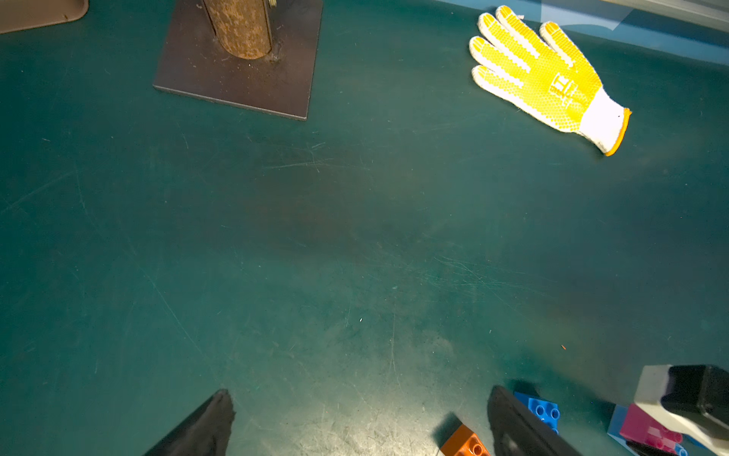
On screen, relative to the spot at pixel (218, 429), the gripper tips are higher.
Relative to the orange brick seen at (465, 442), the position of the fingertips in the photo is higher.
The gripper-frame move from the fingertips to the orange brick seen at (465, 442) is 9.0 centimetres to the right, 15.6 centimetres down and 6.0 centimetres forward.
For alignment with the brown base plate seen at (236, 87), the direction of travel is left.
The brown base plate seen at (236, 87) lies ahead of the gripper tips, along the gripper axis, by 23.6 centimetres.
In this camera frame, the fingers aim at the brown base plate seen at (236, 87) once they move up.
